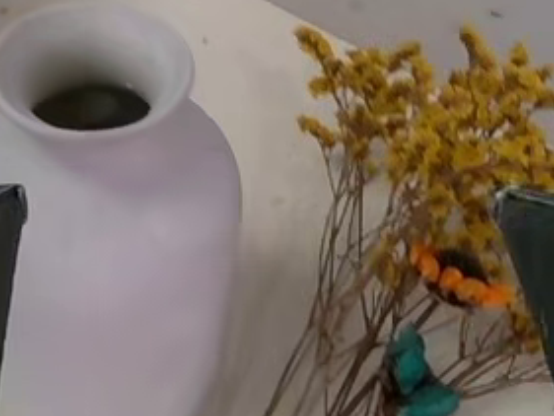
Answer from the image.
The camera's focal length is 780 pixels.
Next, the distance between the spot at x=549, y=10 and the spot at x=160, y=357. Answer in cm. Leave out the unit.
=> 35.0
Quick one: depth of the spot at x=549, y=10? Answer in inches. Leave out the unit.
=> 18.2
